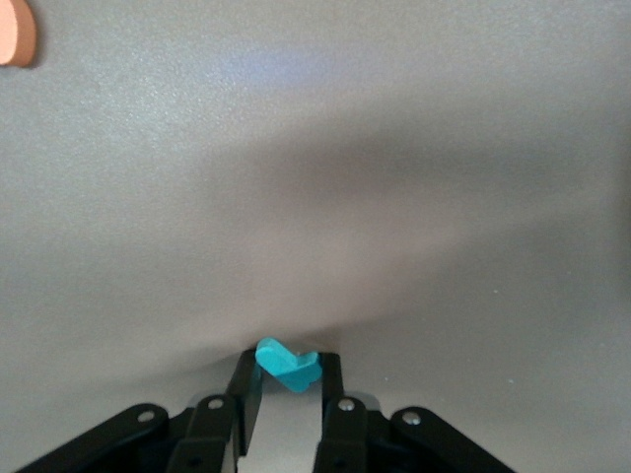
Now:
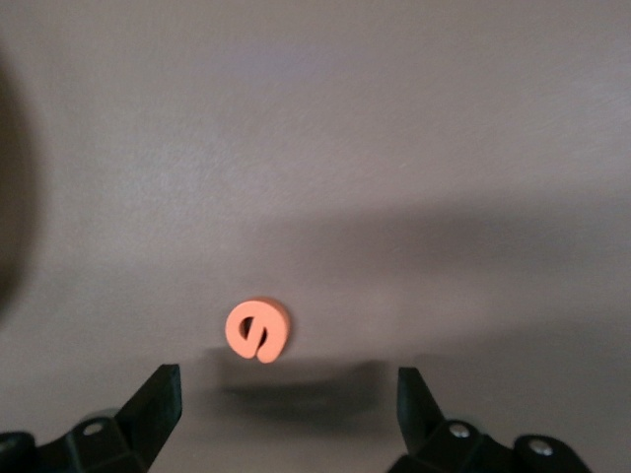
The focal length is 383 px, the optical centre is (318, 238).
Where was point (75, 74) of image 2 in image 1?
out of view
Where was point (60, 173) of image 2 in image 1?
out of view
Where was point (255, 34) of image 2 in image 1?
out of view
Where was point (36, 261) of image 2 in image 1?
out of view
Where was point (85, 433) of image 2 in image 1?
on the gripper
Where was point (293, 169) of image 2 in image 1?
out of view
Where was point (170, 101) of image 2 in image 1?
out of view
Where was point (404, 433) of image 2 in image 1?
on the gripper
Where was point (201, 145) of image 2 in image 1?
out of view
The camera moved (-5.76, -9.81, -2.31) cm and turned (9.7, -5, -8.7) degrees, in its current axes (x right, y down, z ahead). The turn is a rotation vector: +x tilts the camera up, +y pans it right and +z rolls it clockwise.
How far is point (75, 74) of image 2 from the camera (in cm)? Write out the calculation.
Same point in image 1: out of view, so can't triangulate
Depth: about 16.4 cm
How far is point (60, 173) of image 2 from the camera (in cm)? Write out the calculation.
Same point in image 1: out of view, so can't triangulate
Depth: about 16.8 cm
